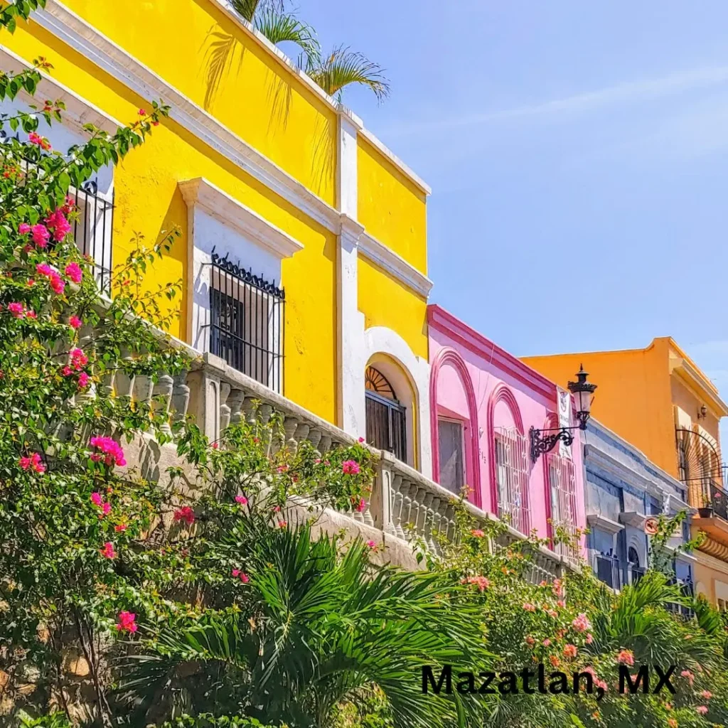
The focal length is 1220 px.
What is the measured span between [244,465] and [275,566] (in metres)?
0.66

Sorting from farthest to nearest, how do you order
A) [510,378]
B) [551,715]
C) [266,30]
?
1. [510,378]
2. [266,30]
3. [551,715]

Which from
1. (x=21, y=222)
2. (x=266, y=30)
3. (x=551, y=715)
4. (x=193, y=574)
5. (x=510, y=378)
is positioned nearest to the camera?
(x=21, y=222)

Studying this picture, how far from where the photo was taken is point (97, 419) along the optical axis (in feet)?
19.0

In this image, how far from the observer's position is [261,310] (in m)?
10.8

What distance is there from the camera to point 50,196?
5.31 meters

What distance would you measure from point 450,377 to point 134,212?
6379 millimetres

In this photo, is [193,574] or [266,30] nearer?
[193,574]

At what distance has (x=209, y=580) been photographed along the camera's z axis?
20.2 ft

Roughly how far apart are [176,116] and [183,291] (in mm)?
1488

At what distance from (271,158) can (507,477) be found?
21.4 ft

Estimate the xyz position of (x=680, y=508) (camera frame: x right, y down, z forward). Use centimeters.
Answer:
(649, 297, 2514)

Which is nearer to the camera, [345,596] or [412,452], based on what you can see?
[345,596]

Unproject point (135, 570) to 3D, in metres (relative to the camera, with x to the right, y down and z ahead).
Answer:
(-1.12, 1.01, 5.98)

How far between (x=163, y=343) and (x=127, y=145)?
1405mm

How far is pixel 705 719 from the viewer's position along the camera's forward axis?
1041cm

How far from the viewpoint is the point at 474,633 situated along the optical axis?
6.84 metres

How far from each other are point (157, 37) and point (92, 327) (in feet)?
15.1

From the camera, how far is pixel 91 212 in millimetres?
8930

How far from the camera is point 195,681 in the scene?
20.0ft

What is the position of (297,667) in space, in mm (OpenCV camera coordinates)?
(-324, 1482, 5965)

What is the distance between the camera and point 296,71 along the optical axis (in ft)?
38.9
